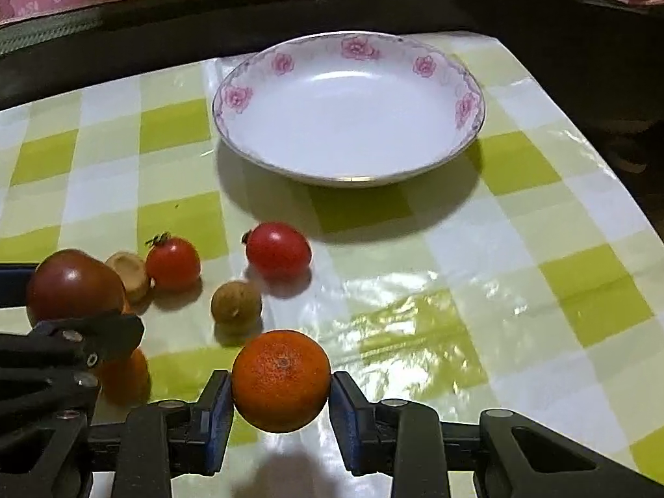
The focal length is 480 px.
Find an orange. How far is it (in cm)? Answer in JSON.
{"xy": [280, 380], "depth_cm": 13.3}
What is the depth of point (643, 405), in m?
0.181
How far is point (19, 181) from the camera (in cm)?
33.1
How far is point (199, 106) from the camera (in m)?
0.364
